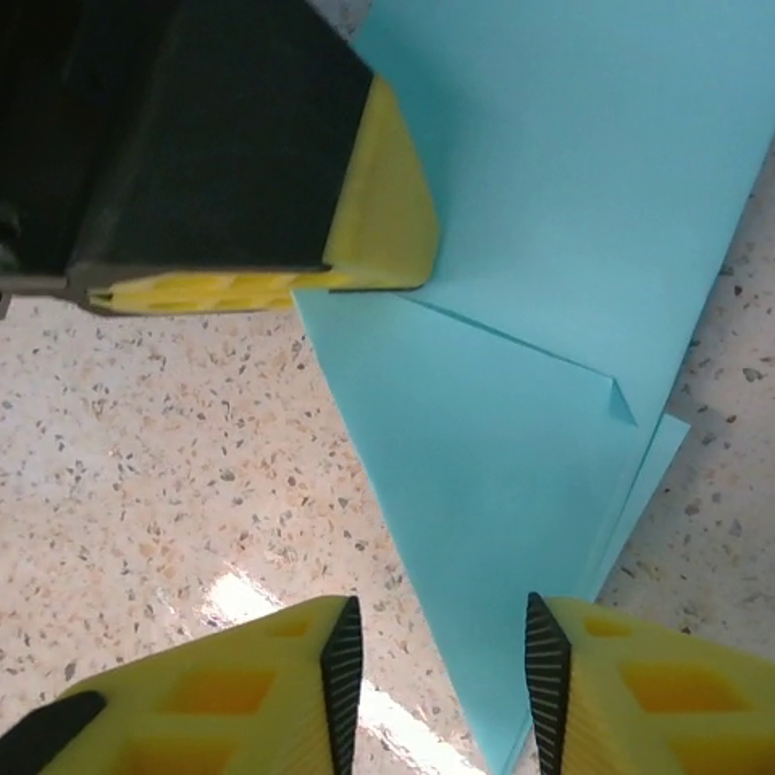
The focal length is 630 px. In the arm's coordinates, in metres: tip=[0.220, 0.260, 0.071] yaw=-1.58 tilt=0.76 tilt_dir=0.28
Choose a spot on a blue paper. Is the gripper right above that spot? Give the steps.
Blue paper: pixel (591, 136)
Spot straight below the gripper: (504, 605)
Gap right in the picture ~ 0.027 m
Gap up in the picture ~ 0.106 m
Picture right, in the arm's axes = (cos(yaw), sin(yaw)) = (cos(-1.58), sin(-1.58)) = (-0.009, -1.000)
Picture up, in the arm's axes = (-sin(yaw), cos(yaw)) = (1.000, -0.009)
Move = gap right * picture right + gap up * picture up = 0.027 * (-0.009, -1.000) + 0.106 * (1.000, -0.009) = (0.106, -0.028) m
Target = tip + move = (0.220, 0.260) + (0.106, -0.028) = (0.326, 0.232) m
Length of the move = sqrt(0.106**2 + (-0.028)**2) = 0.110 m
Lined up (within 0.02 m)? 0.110 >= 0.02, so no
